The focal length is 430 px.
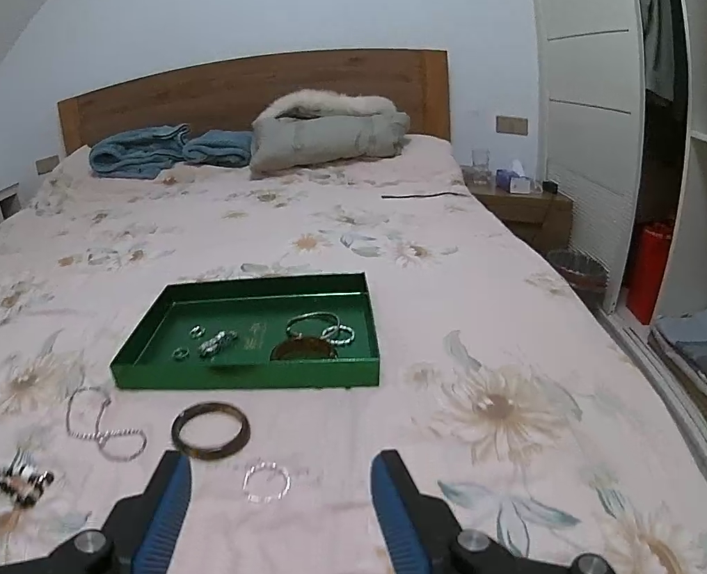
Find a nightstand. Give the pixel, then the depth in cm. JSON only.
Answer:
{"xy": [525, 204], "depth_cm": 159.0}

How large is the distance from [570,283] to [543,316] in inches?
38.08

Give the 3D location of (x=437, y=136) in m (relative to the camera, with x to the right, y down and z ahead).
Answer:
(0.384, -0.669, 1.793)

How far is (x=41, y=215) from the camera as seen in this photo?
130.1 centimetres

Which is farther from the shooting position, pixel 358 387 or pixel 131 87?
pixel 131 87

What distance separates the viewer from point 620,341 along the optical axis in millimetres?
1246

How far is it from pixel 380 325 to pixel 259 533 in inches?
12.31

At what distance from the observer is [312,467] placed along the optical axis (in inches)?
13.19

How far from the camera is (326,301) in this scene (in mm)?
605

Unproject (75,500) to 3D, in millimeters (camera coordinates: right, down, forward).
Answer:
(-238, 182, 279)

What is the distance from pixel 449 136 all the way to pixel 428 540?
1.919m

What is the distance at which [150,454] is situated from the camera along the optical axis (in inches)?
13.34

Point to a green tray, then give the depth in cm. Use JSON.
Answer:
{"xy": [246, 376], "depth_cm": 42.2}

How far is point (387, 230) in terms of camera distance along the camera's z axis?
0.892m

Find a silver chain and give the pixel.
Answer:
(107, 440)

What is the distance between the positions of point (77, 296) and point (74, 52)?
5.787 feet

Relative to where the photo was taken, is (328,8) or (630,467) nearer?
(630,467)

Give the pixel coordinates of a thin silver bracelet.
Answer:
(267, 483)

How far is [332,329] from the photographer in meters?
0.530

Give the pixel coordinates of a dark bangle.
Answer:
[211, 428]

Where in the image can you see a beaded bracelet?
(24,479)

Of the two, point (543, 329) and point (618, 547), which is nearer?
point (618, 547)

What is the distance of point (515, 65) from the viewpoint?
1.701 m
